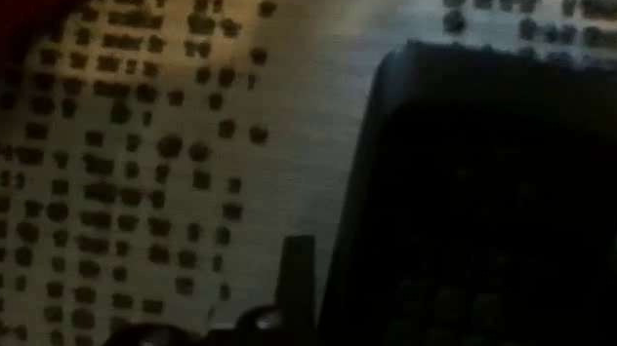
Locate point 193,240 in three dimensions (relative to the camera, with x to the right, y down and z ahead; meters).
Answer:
(-0.029, 0.017, 0.181)

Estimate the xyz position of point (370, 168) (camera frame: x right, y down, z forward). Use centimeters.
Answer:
(1.2, -0.1, 13.5)

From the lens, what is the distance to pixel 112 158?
18.5cm

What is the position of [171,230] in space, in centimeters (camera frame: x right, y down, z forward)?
(-3.5, 1.5, 18.2)

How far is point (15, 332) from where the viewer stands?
7.60 inches

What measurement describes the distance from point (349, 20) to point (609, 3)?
6.2 centimetres

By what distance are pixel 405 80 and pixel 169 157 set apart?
0.07 metres

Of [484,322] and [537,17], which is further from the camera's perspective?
[537,17]

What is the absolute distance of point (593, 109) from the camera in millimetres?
127

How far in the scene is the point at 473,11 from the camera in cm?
17.4

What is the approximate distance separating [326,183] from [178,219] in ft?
0.13

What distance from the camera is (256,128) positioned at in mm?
179

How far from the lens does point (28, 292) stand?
0.19 m

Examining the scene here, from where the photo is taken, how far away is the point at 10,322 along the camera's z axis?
0.19m

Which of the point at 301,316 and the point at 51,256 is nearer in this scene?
the point at 301,316

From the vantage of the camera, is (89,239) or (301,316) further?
(89,239)

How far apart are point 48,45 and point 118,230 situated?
2.11 inches

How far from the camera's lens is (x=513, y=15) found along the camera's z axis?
172 mm

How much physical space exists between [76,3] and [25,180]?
0.05 m

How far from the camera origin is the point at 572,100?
0.13 metres
